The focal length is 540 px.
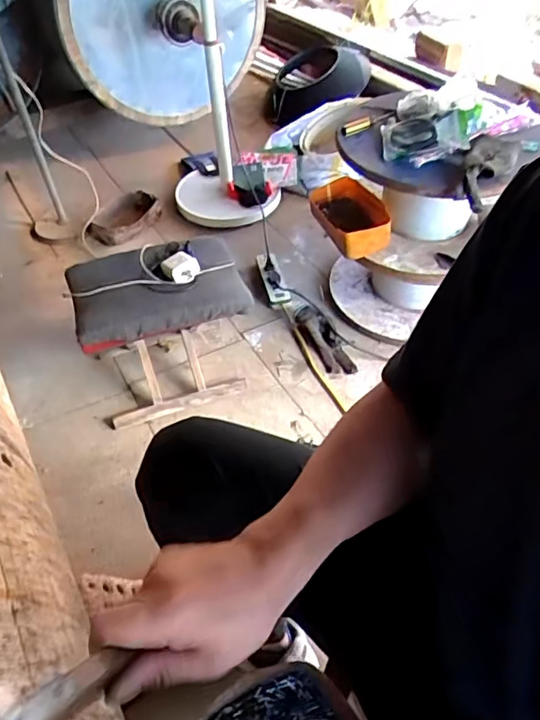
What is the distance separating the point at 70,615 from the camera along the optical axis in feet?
1.527

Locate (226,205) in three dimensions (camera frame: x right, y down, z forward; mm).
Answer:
(-128, -454, 1604)

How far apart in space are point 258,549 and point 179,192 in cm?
141.9

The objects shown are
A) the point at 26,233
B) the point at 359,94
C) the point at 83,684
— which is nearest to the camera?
the point at 83,684

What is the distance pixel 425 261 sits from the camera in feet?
3.696

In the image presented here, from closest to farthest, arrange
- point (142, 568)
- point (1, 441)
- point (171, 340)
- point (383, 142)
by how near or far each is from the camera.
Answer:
point (1, 441) < point (142, 568) < point (383, 142) < point (171, 340)

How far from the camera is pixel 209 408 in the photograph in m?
1.179

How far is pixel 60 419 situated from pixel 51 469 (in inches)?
4.34

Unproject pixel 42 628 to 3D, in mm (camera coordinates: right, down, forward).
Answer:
(-172, 202, 411)

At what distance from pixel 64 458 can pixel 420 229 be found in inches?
35.44

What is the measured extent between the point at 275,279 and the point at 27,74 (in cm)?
119.2

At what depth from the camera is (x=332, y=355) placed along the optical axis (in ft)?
4.163

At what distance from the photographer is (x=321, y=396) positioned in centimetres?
118.5

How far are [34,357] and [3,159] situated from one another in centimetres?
104.1

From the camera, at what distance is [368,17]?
2.394 metres

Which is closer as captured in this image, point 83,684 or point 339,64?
point 83,684

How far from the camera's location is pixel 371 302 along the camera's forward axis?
133.7 centimetres

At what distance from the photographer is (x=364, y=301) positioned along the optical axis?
4.424 ft

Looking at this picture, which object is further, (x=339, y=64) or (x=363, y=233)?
(x=339, y=64)

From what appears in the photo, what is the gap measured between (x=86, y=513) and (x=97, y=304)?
419 millimetres

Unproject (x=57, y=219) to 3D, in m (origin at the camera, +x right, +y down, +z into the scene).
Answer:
(-0.643, -0.424, 1.647)

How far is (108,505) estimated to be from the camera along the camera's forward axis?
108.0 centimetres

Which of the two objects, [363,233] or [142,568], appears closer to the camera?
[142,568]
